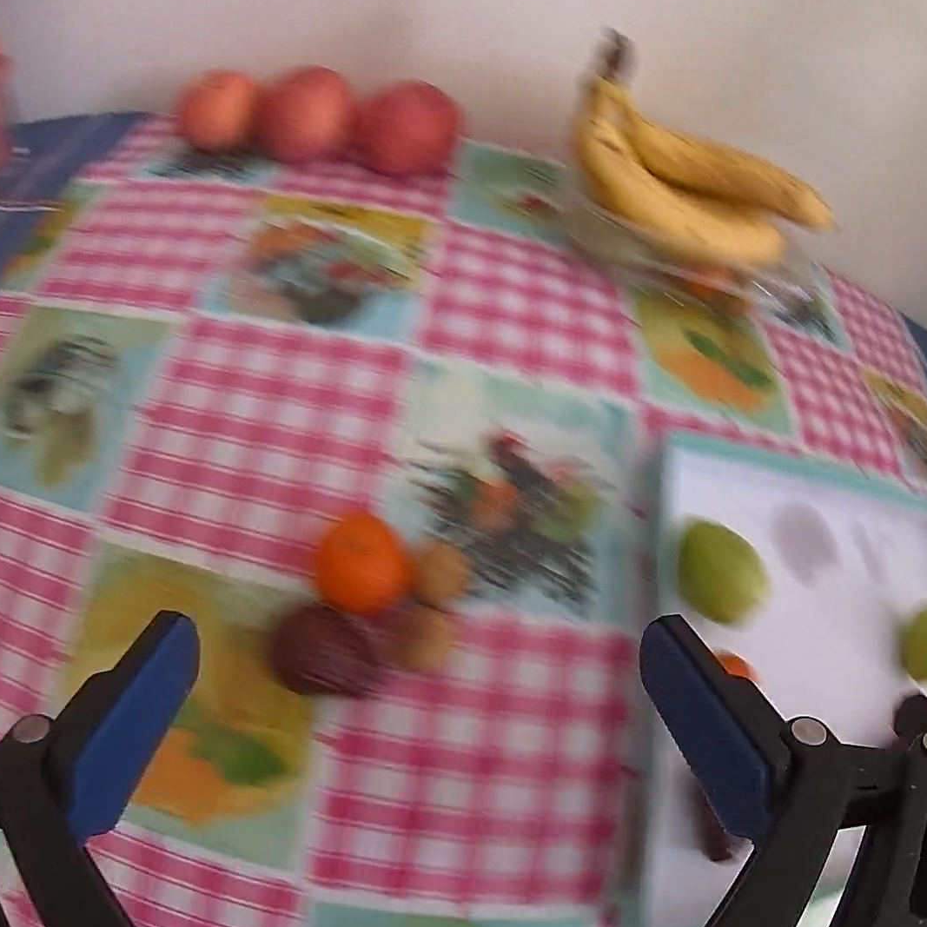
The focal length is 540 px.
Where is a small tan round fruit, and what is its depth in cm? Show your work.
Location: (441, 566)
Endpoints: (443, 541), (443, 608)
Apparent span = 608 - 541 = 67 px
Real span ≈ 2.5 cm
Depth = focal length · real span / apparent span = 540 · 2.5 / 67 = 20.1 cm
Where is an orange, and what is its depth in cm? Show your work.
Location: (364, 562)
Endpoints: (332, 526), (386, 607)
Apparent span = √((386 - 332)² + (607 - 526)²) = 97 px
Real span ≈ 3.6 cm
Depth = focal length · real span / apparent span = 540 · 3.6 / 97 = 20.0 cm
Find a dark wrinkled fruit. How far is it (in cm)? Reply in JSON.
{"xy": [321, 649], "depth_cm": 17.3}
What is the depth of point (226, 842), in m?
0.15
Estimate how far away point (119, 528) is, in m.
0.21
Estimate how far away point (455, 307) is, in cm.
28.1
